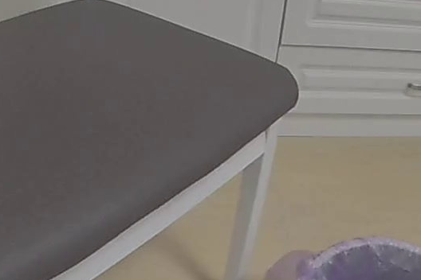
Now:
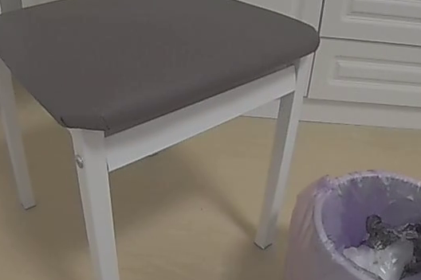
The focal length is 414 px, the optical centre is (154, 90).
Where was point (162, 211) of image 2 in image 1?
[108, 269]
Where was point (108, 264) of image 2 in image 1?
out of view
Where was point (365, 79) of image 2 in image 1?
[333, 89]
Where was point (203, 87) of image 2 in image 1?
[137, 208]
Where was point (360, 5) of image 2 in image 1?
[327, 8]
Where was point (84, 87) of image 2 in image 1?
out of view
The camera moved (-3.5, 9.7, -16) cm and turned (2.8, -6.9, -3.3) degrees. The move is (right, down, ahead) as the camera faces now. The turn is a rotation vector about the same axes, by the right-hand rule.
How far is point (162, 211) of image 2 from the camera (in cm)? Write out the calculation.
In image 1: (108, 269)
Lens distortion: too large to triangulate
Depth by eye ≈ 84.6 cm
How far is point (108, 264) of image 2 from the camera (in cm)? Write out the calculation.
In image 1: out of view, so can't triangulate
Depth by eye ≈ 49.1 cm
